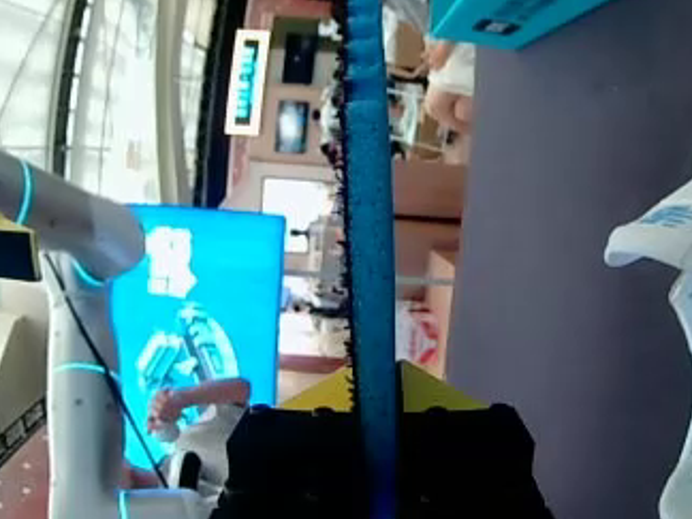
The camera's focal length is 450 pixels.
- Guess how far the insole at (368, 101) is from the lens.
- About 6.0 centimetres from the camera.
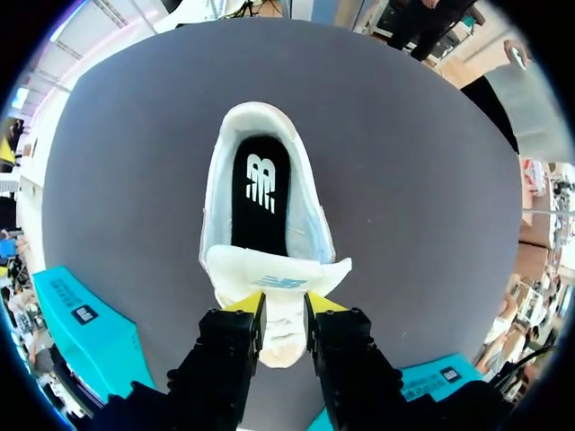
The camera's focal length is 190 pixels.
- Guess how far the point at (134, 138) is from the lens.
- About 22.1 centimetres from the camera.
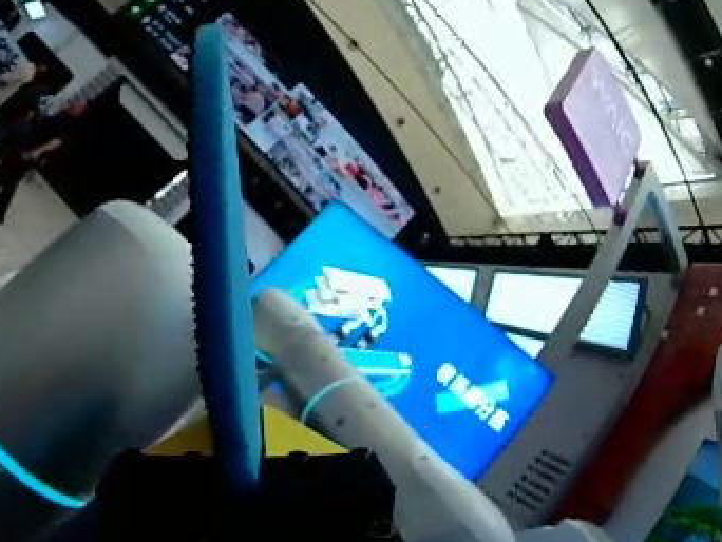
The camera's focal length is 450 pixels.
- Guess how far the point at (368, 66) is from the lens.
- About 661.9 centimetres from the camera.
